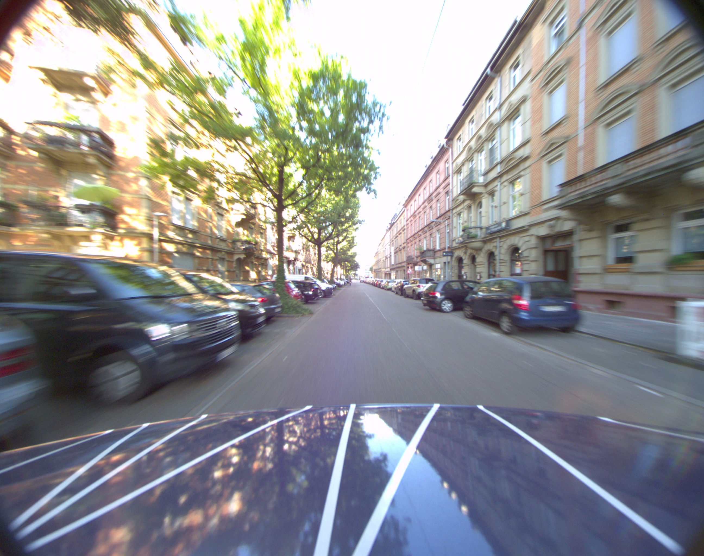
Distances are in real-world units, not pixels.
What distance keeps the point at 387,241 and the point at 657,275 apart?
6708 centimetres

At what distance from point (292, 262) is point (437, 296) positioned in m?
33.0

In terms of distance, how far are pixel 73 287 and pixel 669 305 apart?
13492 millimetres

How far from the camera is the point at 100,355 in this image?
115 inches

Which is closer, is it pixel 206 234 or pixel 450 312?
pixel 450 312

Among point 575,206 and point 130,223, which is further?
point 130,223

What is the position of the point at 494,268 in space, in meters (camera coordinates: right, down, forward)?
(10.03, -0.91, 17.60)

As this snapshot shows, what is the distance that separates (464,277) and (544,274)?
8.51 meters

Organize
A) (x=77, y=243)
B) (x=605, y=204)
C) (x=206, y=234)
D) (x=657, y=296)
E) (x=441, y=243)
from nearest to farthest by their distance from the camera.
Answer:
(x=657, y=296)
(x=605, y=204)
(x=77, y=243)
(x=206, y=234)
(x=441, y=243)

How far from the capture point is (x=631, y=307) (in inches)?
328

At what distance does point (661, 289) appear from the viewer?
7.63m

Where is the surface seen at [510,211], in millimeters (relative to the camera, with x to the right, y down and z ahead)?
(9811, -4316, 15440)

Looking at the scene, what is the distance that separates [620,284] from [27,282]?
1487 centimetres

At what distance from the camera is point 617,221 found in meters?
8.81

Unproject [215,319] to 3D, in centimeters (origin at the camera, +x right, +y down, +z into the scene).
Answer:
(-225, 63, 404)

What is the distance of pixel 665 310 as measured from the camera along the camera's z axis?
7405mm

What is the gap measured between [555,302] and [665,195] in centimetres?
549

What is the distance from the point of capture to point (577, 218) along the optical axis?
9651 mm

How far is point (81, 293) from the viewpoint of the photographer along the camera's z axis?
9.97ft

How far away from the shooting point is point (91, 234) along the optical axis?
1072 cm

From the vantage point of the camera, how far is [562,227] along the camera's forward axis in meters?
11.3

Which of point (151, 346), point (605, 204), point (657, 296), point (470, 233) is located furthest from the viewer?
point (470, 233)

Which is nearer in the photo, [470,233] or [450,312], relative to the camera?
[450,312]
